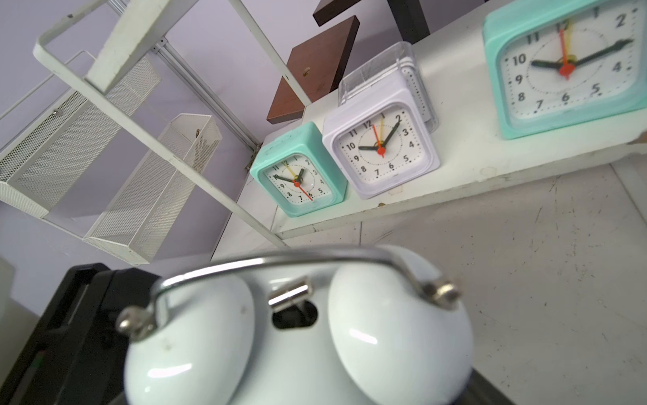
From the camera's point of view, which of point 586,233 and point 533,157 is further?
point 586,233

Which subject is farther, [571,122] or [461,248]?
[461,248]

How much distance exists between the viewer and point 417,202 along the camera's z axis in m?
0.192

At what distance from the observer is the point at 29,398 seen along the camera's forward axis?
0.085 metres

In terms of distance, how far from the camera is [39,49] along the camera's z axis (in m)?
0.137

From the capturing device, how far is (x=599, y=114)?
14.8 cm

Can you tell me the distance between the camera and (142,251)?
462 millimetres

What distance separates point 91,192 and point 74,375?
1.918 ft

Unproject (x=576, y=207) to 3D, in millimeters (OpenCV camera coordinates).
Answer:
(247, 5, 282)

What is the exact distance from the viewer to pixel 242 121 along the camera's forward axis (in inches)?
32.90

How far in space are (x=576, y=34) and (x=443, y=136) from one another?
8.2 cm

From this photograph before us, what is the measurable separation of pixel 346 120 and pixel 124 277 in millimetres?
146

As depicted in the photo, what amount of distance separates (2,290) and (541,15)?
0.717 feet

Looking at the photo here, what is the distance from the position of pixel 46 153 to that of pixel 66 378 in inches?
17.62

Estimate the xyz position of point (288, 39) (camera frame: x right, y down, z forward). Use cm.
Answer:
(-8.3, -34.1, 61.0)

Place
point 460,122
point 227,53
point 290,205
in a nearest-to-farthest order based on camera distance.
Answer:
point 460,122, point 290,205, point 227,53

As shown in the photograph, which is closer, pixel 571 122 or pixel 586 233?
pixel 571 122

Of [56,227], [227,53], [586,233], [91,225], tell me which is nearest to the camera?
[586,233]

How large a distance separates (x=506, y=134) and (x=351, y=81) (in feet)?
0.346

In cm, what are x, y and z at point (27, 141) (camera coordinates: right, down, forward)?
(-52.9, -10.0, 44.2)

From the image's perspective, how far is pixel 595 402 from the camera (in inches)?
8.10

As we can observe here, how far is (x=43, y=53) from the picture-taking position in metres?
0.138

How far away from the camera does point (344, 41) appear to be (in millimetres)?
413
